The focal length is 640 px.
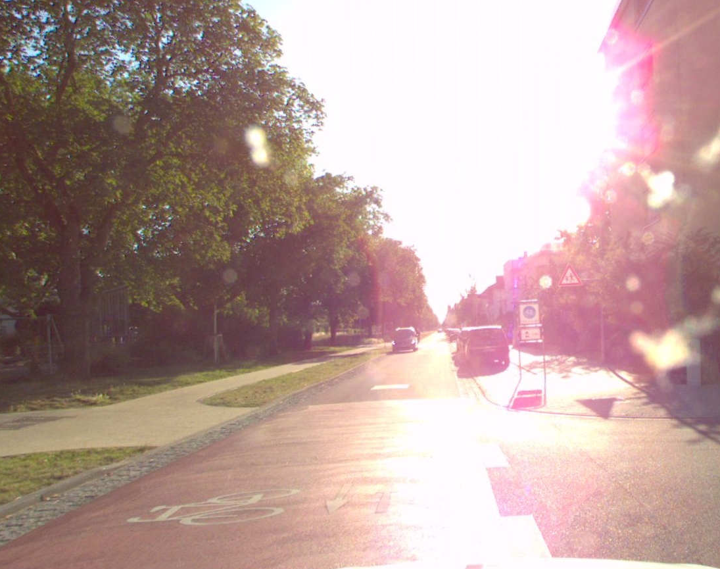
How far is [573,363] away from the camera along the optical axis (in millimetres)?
21588

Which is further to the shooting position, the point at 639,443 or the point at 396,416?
the point at 396,416

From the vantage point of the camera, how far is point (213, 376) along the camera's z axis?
79.4ft

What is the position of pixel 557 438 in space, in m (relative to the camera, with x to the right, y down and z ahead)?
(2.59, 1.99, 7.94)

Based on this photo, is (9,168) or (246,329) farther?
(246,329)

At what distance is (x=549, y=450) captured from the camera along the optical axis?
7178 mm

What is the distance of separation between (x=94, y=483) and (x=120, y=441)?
10.8ft

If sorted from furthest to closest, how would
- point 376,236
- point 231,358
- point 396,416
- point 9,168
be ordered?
point 376,236
point 231,358
point 9,168
point 396,416

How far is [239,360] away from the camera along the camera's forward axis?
110ft

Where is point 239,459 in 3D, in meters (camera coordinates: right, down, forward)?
(-1.42, 2.18, 8.49)

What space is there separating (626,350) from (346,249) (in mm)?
27523

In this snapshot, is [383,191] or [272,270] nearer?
[272,270]

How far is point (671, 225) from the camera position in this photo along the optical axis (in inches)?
838

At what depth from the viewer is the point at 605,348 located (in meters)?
23.0

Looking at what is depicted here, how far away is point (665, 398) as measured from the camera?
36.2ft

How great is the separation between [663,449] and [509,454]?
1.82 m

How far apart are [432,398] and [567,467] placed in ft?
26.6

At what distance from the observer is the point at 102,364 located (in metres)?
24.7

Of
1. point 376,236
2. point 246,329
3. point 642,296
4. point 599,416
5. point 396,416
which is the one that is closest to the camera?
point 599,416

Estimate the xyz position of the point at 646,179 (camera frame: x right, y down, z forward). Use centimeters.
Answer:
(1167, -426, 2437)

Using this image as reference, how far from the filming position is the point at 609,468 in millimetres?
6095

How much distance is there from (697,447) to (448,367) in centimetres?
2002

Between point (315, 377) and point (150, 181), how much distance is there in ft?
34.5
